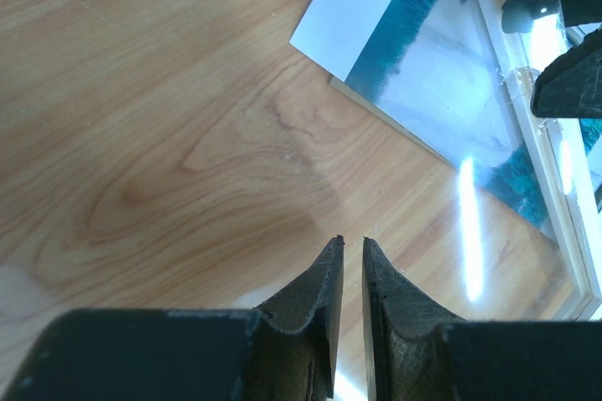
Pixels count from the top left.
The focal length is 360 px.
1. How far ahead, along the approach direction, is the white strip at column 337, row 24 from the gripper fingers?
approx. 67 mm
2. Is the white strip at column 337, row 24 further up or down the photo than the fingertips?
up
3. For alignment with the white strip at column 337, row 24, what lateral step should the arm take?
6 mm to the left
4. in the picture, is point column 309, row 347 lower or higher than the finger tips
lower
